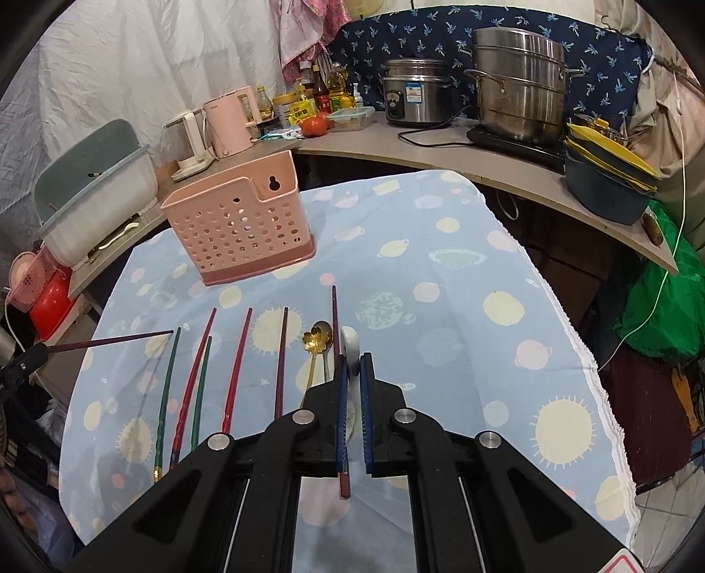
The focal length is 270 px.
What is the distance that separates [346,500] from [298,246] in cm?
31.5

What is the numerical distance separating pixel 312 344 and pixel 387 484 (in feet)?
0.51

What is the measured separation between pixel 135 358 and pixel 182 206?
9.21 inches

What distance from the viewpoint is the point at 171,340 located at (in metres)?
0.32

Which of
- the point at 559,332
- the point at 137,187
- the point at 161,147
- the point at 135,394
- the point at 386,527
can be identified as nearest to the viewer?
the point at 386,527

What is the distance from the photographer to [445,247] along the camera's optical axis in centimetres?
34.1

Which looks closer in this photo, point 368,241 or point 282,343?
point 282,343

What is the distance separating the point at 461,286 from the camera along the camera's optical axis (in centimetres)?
29.5

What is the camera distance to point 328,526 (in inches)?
6.12

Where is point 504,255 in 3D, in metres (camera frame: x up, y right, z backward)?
(0.053, 0.194, -0.314)

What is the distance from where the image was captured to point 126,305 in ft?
1.25

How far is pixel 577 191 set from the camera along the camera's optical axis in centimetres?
39.0

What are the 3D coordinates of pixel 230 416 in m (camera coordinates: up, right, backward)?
(-0.120, -0.124, -0.235)

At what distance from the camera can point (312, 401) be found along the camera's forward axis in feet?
0.28

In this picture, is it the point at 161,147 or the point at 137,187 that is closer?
the point at 137,187

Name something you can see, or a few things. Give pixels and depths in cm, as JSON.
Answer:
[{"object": "white spoon", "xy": [350, 348], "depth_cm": 12.8}]

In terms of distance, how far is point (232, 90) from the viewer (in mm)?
797

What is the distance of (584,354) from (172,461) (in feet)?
1.43
